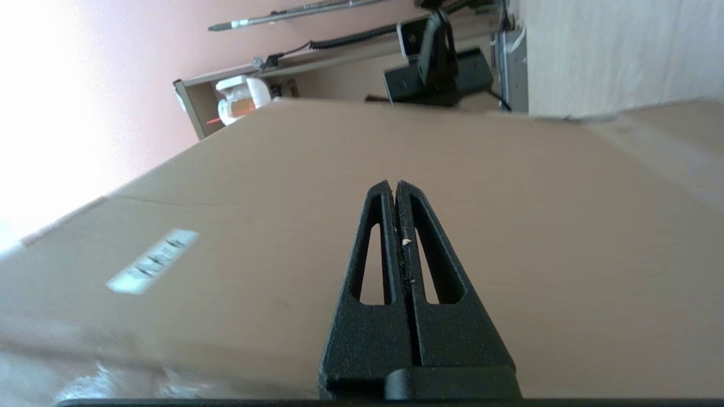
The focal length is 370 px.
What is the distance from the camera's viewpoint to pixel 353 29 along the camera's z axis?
3.989 ft

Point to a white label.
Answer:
[153, 261]

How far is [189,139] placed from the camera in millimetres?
1404
